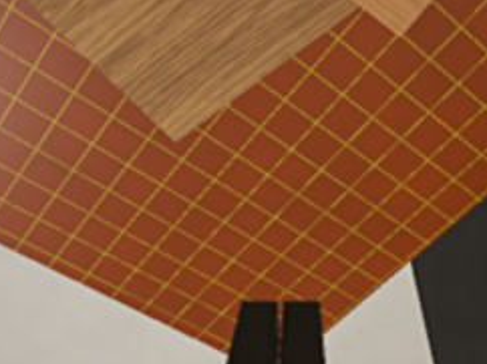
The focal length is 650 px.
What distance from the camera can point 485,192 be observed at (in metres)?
0.48

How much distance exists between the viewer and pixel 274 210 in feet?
1.64

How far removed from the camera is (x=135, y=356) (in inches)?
68.96

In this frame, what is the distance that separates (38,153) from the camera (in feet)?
1.59

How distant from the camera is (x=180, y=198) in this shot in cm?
49.8

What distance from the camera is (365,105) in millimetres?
444

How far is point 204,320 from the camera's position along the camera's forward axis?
1.875 ft

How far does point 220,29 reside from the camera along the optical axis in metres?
0.42
